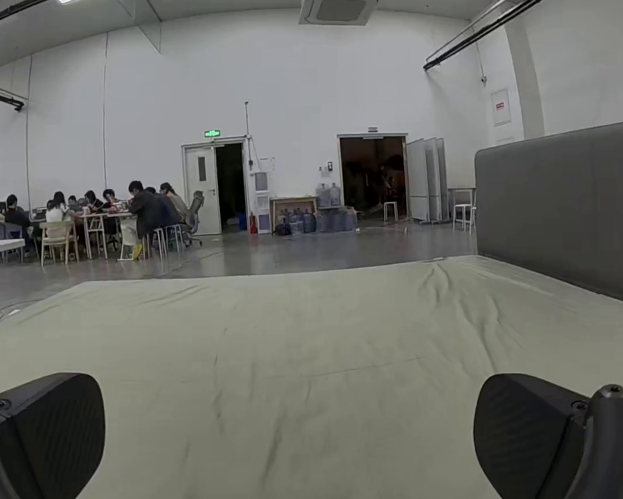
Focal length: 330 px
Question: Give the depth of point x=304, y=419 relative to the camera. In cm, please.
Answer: 50

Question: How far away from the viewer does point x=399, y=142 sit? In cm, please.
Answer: 772

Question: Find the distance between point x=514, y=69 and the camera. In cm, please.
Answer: 611

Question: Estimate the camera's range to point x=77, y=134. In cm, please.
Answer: 616

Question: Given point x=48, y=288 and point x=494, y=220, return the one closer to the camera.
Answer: point x=494, y=220

